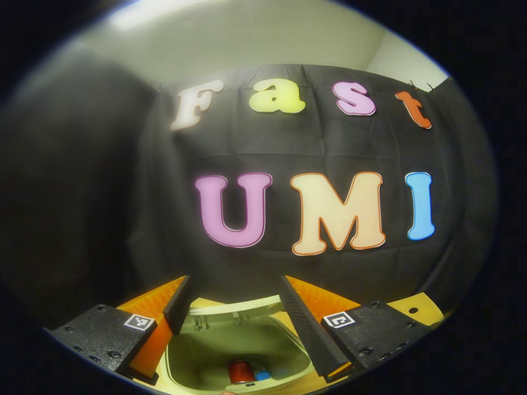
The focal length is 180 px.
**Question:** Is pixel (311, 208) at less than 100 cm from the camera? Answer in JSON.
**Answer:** {"value": true}

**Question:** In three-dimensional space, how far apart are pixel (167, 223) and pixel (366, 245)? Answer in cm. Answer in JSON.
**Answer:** {"value_cm": 77.8}

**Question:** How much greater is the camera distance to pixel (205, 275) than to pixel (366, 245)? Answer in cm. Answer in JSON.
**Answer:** {"value_cm": 10.7}

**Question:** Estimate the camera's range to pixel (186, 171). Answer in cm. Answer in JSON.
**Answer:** {"value_cm": 65.2}

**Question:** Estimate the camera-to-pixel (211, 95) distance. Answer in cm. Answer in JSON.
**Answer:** {"value_cm": 66.6}

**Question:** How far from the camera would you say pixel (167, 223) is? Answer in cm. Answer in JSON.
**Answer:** {"value_cm": 65.1}

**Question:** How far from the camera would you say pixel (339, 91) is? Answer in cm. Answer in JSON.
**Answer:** {"value_cm": 60.0}

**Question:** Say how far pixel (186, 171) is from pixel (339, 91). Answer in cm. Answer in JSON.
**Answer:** {"value_cm": 79.4}

